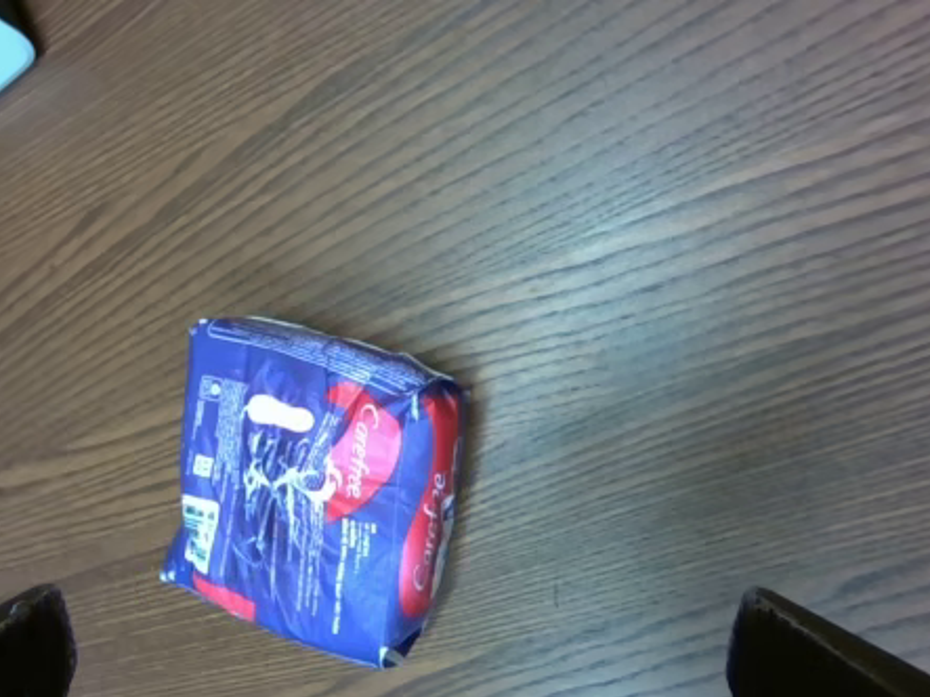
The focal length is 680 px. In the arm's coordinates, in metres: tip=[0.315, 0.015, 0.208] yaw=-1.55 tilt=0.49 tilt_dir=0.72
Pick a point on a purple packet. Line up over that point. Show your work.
Purple packet: at (322, 444)
Going straight down, the gripper lands at: (558, 427)
Offset right in the image ≈ -0.086 m
Offset up in the image ≈ -0.003 m
Image right, in the arm's axes = (cos(yaw), sin(yaw)) = (cos(-1.55), sin(-1.55)) = (0.021, -1.000)
Image up, in the arm's axes = (-sin(yaw), cos(yaw)) = (1.000, 0.021)
Move = offset right × image right + offset up × image up = -0.086 × (0.021, -1.000) + (-0.003) × (1.000, 0.021) = (-0.005, 0.086) m
New position = tip + move = (0.315, 0.015) + (-0.005, 0.086) = (0.310, 0.101) m
Distance to move = √((-0.005)² + 0.086²) = 0.086 m
Lined up before the move (within 0.02 m)? 0.086 ≥ 0.02, so no
